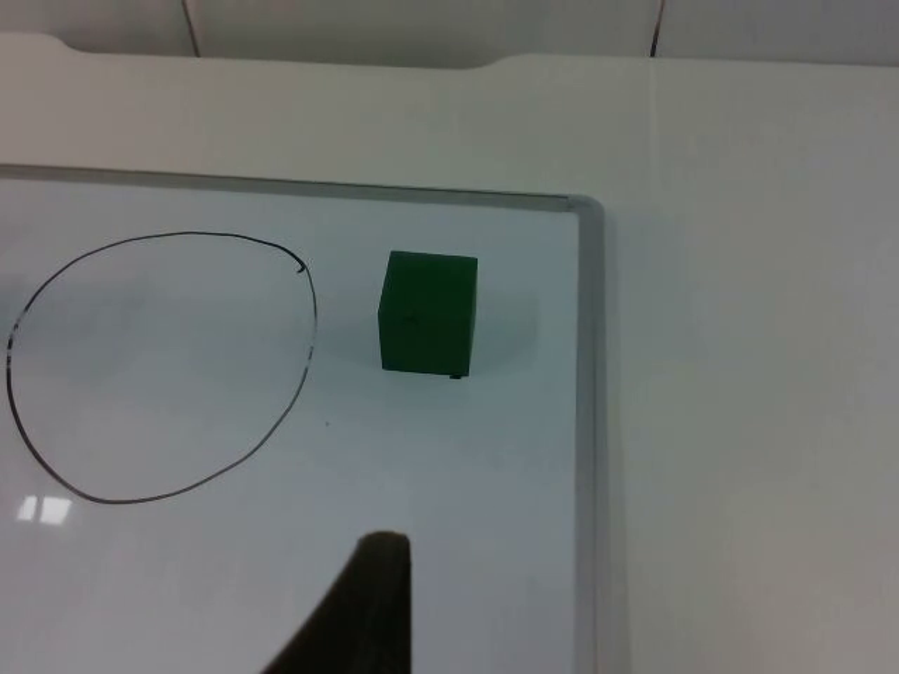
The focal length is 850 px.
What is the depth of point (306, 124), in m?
0.66
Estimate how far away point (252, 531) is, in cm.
42.1
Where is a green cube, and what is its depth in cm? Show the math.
Position in the image: (429, 311)
Edge pixels: (421, 373), (431, 255)
Size in the image = sqrt((431 - 421)^2 + (373 - 255)^2) = 118 px
Real size: about 6.6 cm
Depth = focal length * real size / size in the image = 850 * 6.6 / 118 = 47.5 cm
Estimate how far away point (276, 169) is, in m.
0.62
